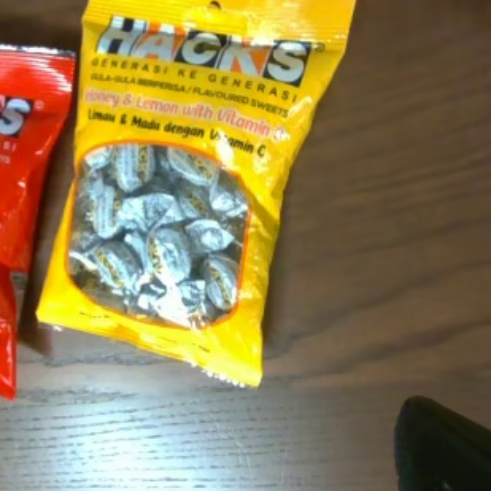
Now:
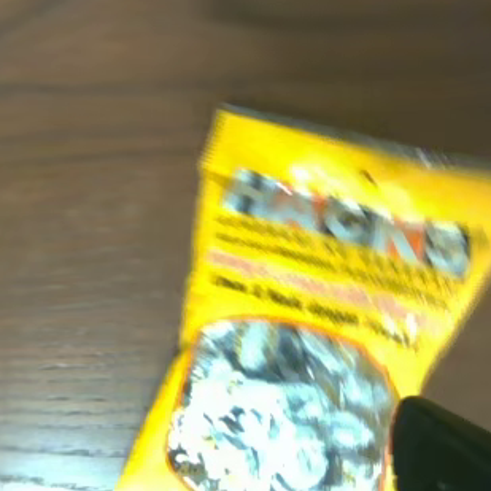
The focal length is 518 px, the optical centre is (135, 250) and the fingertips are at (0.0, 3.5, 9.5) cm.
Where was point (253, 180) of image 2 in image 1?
[123, 24]
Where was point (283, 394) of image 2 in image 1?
[150, 205]
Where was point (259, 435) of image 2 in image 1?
[136, 243]
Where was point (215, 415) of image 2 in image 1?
[102, 233]
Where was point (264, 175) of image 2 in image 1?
[133, 18]
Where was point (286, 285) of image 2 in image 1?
[147, 110]
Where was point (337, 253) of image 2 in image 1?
[189, 77]
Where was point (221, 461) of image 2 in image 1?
[110, 270]
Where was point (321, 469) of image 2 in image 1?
[186, 266]
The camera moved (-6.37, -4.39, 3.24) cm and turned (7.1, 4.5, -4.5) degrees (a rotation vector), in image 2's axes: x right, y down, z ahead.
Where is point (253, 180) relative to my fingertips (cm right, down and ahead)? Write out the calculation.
In image 1: (123, 24)
Lens distortion: small
With the camera's turn undone = (123, 24) rotated by (-7.1, -4.5, 4.5) degrees = (98, 94)
Shift in x = 98 - 253 = -155 px
Pixels from centre = 98 - 135 = -37 px
Depth = (focal length × move right - pixels from centre × move ahead) / shift = (518 × (-6.37) - (-37) × 3.24) / (-155) = (-3299.66 - (-119.88)) / (-155) = -3179.78 / (-155) = 20.5 cm
Right of the camera = (x - centre x) × depth / focal length = (253 - 135) × 20.5 / 518 = 4.7 cm
Down from the camera = (y - centre y) × depth / focal length = (180 - 250) × 20.5 / 518 = -2.8 cm
Offset = (right, down, depth) - fingertips = (4.7, -2.8, 20.5) - (0.0, 3.5, 9.5) = (4.7, -6.3, 11.0) cm
Would closing now pinch that exact spot? no
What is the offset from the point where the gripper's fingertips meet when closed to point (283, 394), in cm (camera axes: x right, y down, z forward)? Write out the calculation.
In image 1: (150, 205)
Lens distortion: small
With the camera's turn undone = (150, 205) rotated by (-7.1, -4.5, 4.5) degrees = (110, 269)
Shift in x = 110 - 283 = -173 px
Pixels from centre = 110 - 135 = -25 px
Depth = (focal length × move right - pixels from centre × move ahead) / shift = (518 × (-6.37) - (-25) × 3.24) / (-173) = (-3299.66 - (-81)) / (-173) = -3218.66 / (-173) = 18.6 cm
Right of the camera = (x - centre x) × depth / focal length = (283 - 135) × 18.6 / 518 = 5.3 cm
Down from the camera = (y - centre y) × depth / focal length = (394 - 250) × 18.6 / 518 = 5.2 cm
Offset = (right, down, depth) - fingertips = (5.3, 5.2, 18.6) - (0.0, 3.5, 9.5) = (5.3, 1.7, 9.1) cm
Would closing now pinch that exact spot? no
